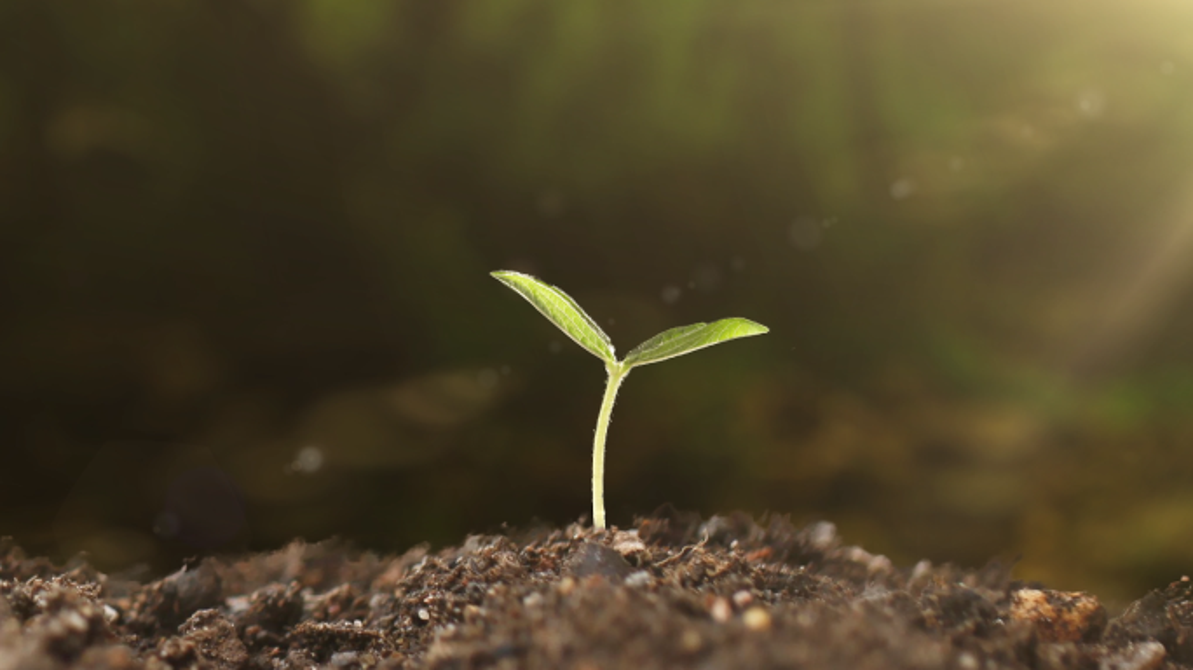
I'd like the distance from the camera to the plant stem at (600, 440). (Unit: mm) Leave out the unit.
218

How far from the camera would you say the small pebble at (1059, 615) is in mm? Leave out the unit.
205

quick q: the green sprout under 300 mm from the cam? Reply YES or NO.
YES

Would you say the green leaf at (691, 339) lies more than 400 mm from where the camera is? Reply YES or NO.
NO

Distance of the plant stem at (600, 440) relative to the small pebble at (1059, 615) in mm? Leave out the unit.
85

